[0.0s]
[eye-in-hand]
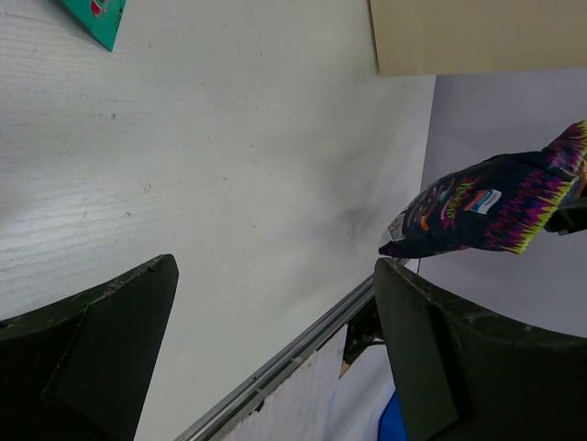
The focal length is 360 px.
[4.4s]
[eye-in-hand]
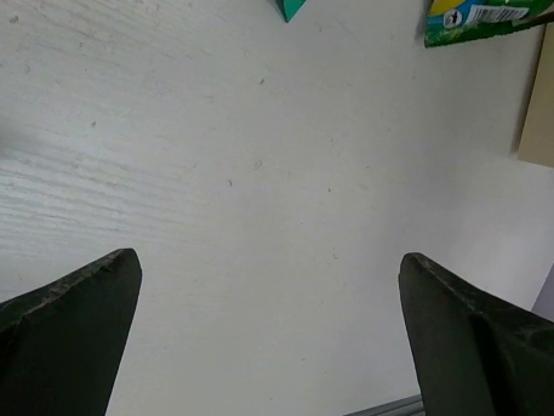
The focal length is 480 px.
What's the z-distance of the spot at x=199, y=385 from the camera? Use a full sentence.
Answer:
Relative to the camera, the spot at x=199, y=385 sits at a depth of 29.9 cm.
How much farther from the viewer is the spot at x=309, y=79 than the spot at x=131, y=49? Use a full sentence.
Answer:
Depth-wise, the spot at x=309, y=79 exceeds the spot at x=131, y=49 by 6.9 cm.
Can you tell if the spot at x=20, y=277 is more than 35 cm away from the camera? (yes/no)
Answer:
No.
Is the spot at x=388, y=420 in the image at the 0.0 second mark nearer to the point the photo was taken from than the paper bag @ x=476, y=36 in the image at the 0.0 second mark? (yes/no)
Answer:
No.
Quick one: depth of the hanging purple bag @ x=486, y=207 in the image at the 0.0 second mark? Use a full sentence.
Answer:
The hanging purple bag @ x=486, y=207 in the image at the 0.0 second mark has a depth from the camera of 33.4 cm.
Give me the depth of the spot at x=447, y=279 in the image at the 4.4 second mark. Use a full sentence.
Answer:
The camera sees the spot at x=447, y=279 in the image at the 4.4 second mark at a depth of 11.4 cm.
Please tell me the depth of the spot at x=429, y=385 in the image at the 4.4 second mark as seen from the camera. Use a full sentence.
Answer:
The camera is separated from the spot at x=429, y=385 in the image at the 4.4 second mark by 11.8 cm.
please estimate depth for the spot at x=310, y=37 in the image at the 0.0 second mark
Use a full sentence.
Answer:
From the lens, the spot at x=310, y=37 in the image at the 0.0 second mark is about 32.6 cm away.
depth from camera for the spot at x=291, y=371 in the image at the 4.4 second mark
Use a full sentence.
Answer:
Along the camera's viewing axis, the spot at x=291, y=371 in the image at the 4.4 second mark is 36.3 cm out.
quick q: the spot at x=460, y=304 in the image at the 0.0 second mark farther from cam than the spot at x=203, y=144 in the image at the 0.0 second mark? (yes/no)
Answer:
No.
